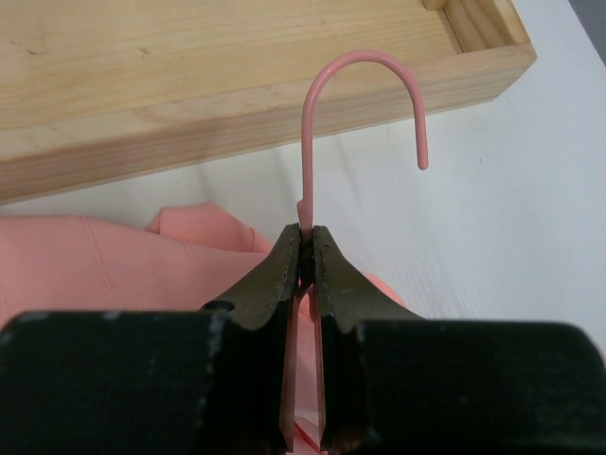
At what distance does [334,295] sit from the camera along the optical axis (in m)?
0.080

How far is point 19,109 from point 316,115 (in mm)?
191

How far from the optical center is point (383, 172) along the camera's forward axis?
279 millimetres

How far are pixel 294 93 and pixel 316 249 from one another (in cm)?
14.5

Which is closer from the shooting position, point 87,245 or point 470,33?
point 87,245

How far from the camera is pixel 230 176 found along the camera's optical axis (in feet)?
0.847

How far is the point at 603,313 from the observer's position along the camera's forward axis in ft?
0.916

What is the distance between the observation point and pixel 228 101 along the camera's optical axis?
0.736 feet

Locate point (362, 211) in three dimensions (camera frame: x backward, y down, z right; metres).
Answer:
(-0.266, 0.001, 0.046)

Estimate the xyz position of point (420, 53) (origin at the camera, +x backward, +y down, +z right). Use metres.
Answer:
(-0.319, -0.130, 0.105)

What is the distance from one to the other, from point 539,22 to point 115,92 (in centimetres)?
38.0

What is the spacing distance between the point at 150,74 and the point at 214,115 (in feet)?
0.290

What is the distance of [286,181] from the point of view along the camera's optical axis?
10.37 inches

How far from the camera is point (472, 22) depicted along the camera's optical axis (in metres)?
0.306

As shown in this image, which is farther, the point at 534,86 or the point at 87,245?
the point at 534,86

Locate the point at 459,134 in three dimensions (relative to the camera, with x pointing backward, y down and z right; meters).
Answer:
(-0.302, -0.060, 0.131)

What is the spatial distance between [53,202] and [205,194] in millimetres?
90

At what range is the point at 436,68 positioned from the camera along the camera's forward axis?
0.844 ft

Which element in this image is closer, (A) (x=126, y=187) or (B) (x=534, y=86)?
(A) (x=126, y=187)

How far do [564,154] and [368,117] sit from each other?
0.600ft

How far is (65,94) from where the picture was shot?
25.9 centimetres
